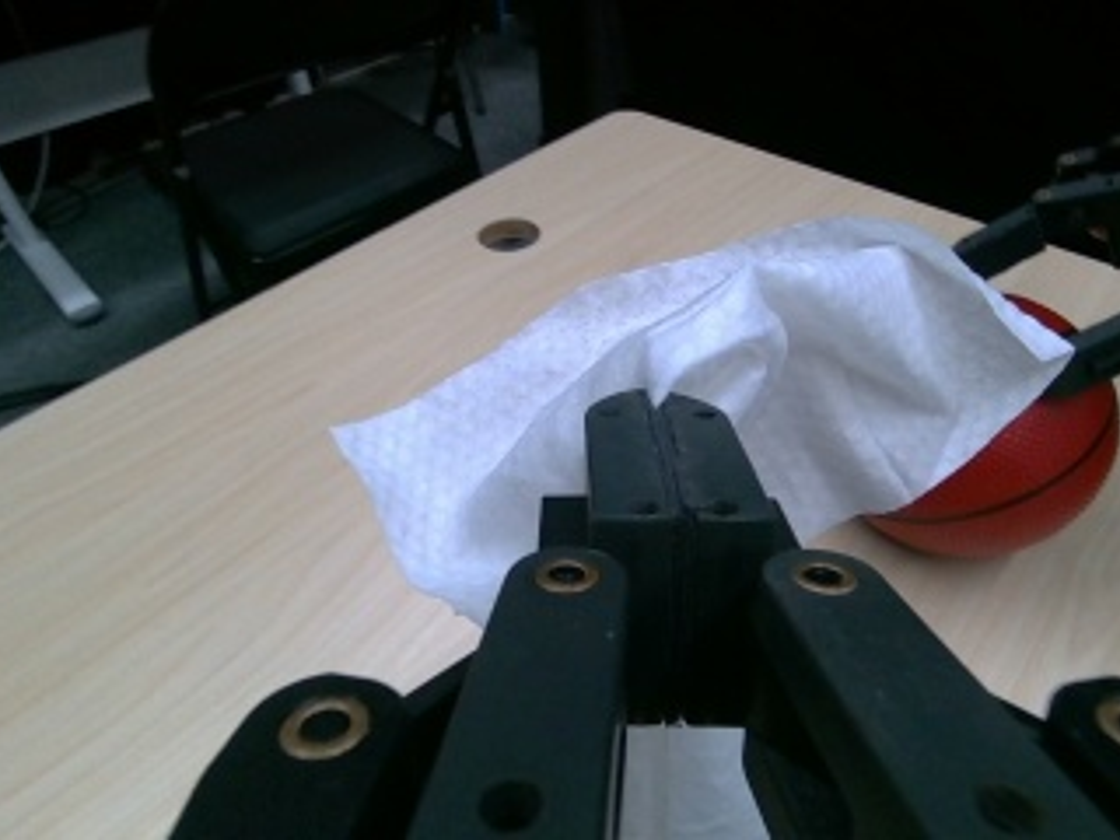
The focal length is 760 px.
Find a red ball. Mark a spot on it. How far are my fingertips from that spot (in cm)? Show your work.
Where the fingertips would meet: pixel (652, 470), depth ≈ 11.4 cm
Red ball: pixel (1023, 488), depth ≈ 30.0 cm
Ahead = object depth - fingertip depth = 30.0 - 11.4 = 18.6 cm
Right of the fingertips ≈ 16.3 cm
Down from the fingertips ≈ 1.9 cm
Total distance = sqrt(ahead^2 + right^2 + down^2) = sqrt(18.6^2 + 16.3^2 + 1.9^2) = 24.8 cm
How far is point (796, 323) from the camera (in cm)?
12.7
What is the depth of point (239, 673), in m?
0.344
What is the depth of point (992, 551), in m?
0.329
